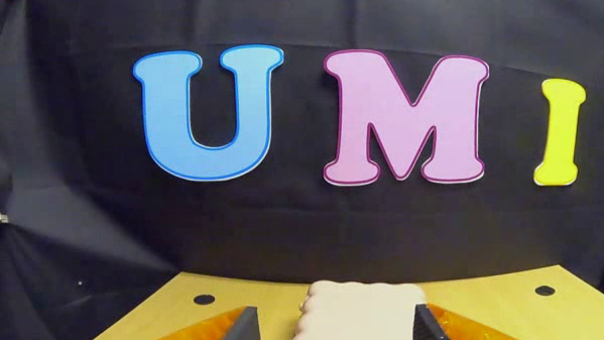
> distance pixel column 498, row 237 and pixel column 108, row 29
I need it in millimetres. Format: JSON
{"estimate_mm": 1129}
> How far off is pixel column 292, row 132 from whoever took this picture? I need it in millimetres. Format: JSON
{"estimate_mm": 658}
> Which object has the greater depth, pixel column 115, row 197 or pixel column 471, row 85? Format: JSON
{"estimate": "pixel column 115, row 197"}
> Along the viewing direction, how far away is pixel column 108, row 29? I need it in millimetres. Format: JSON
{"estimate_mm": 625}
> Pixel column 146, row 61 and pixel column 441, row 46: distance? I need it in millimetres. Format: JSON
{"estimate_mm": 650}
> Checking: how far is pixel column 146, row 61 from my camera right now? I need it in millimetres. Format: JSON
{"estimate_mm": 633}
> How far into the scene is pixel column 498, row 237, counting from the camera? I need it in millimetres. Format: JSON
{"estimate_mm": 671}
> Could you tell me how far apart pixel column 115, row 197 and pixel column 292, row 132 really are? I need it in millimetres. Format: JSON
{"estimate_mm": 511}
